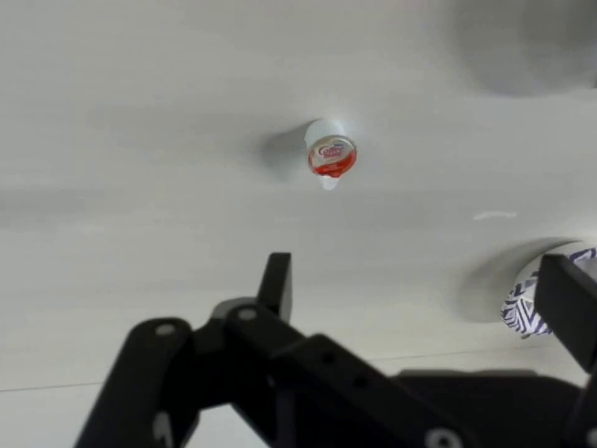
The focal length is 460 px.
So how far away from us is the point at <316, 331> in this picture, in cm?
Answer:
51.6
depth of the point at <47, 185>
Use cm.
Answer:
33.4
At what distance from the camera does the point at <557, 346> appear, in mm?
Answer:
608
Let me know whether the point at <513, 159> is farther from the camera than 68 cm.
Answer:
no
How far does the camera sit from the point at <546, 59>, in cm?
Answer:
29.4
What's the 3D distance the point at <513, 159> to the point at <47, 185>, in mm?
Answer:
350
